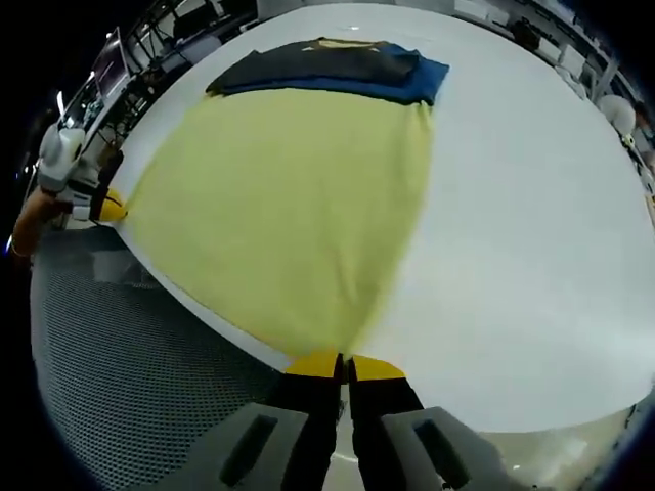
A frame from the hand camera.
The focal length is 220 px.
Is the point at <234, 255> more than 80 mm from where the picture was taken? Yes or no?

yes

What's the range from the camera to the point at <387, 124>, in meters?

0.166 m

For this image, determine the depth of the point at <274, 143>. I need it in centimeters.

17.3 cm

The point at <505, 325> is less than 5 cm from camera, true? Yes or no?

no

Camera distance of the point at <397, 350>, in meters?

0.121 m

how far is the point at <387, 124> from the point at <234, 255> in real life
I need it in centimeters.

17.1 cm

